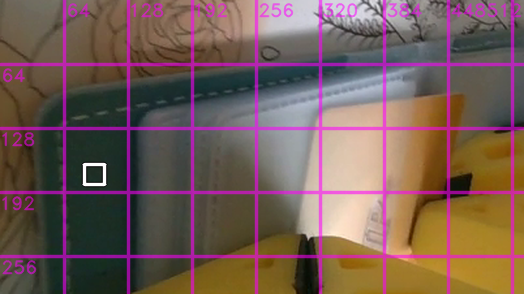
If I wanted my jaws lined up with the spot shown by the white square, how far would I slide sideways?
Left by 3.1 cm.

